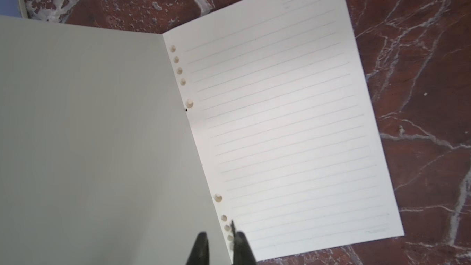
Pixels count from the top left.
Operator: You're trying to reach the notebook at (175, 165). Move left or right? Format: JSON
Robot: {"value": "left"}
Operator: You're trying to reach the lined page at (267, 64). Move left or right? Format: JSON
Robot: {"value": "right"}
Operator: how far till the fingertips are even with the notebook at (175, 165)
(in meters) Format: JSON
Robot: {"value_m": 0.078}
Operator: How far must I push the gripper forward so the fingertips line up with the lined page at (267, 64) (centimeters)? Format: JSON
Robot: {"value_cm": 13.2}
